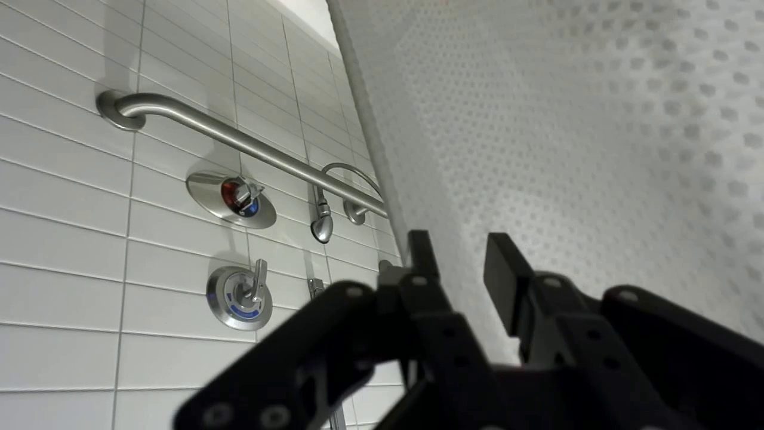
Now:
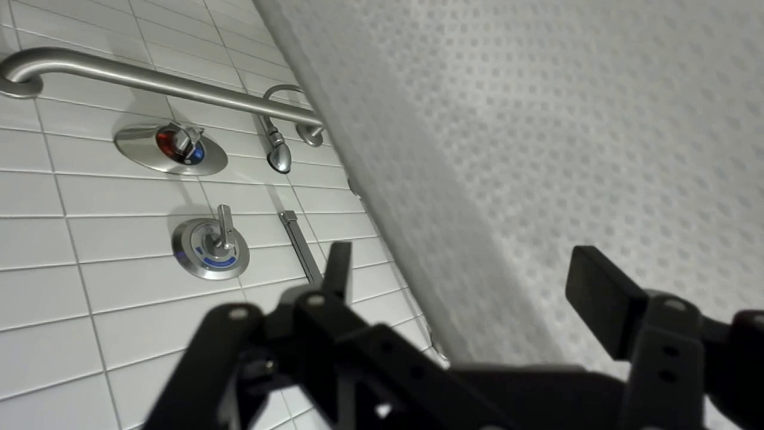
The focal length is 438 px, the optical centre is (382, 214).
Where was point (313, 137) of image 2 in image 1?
[356, 216]
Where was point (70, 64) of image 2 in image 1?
[172, 110]
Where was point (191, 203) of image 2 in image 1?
[234, 251]
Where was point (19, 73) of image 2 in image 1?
[130, 110]
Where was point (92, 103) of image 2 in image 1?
[179, 145]
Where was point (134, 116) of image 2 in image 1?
[209, 163]
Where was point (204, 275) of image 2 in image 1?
[227, 320]
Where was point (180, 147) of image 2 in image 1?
[239, 199]
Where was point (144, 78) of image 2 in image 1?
[228, 135]
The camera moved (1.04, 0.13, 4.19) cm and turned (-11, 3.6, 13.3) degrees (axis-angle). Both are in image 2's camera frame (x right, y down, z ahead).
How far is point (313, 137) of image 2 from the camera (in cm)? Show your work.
Match in image 1: (356, 216)
Lens distortion: small
With the camera's turn undone = (356, 216) rotated by (11, -3.6, -13.3) degrees = (319, 141)
Shift in x = 319 - 313 = 6 px, too small to triangulate
Depth by eye ≈ 115.9 cm
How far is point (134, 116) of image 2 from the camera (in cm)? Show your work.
Match in image 1: (209, 163)
Lens distortion: small
With the camera's turn undone = (209, 163) rotated by (11, -3.6, -13.3) degrees = (152, 121)
Shift in x = 152 - 134 = 18 px
Pixels from centre = 152 - 382 = -230 px
Depth = (focal length · move right - pixels from centre · move ahead) / shift = (438 · 1.04 - (-230) · 4.19) / 18 = (455.52 - (-963.7)) / 18 = 1419.22 / 18 = 78.8 cm
